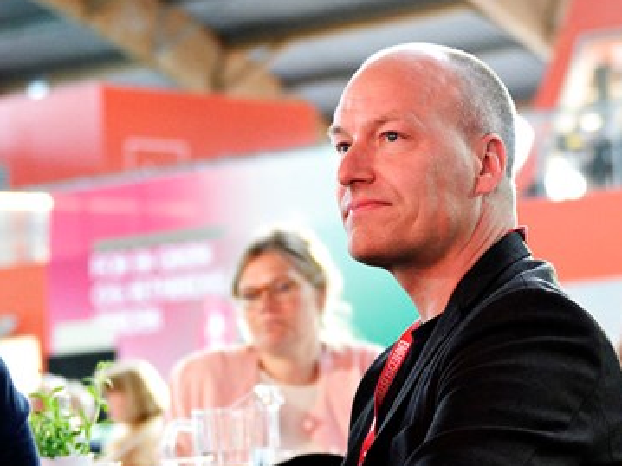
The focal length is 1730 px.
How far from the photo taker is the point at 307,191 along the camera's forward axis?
13.0 m

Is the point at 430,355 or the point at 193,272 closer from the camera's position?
the point at 430,355

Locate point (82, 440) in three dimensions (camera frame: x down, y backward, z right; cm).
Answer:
(31, -262, -34)

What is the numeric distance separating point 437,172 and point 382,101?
0.10m

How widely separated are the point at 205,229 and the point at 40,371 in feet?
8.38

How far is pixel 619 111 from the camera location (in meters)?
13.5

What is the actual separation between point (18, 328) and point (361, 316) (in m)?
6.68

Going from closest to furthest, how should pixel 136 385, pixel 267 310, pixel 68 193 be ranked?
pixel 267 310, pixel 136 385, pixel 68 193

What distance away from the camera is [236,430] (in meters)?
2.86

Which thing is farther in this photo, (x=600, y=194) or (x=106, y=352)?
(x=600, y=194)

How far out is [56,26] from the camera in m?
20.0

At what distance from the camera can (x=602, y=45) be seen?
14.8 metres

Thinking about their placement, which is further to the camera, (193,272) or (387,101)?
(193,272)

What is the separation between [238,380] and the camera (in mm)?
4287

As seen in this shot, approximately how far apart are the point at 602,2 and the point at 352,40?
17.8ft

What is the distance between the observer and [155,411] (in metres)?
5.65

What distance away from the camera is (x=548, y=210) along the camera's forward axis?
1321 centimetres

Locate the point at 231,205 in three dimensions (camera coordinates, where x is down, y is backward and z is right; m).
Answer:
(-0.22, -13.47, -0.62)

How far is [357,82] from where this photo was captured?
1.95 meters

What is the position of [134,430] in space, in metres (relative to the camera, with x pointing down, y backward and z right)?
(0.63, -5.56, -0.56)

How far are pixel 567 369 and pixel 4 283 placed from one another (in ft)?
49.2

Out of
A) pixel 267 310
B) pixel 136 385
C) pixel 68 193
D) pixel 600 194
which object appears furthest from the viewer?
pixel 68 193

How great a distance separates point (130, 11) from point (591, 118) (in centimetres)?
649
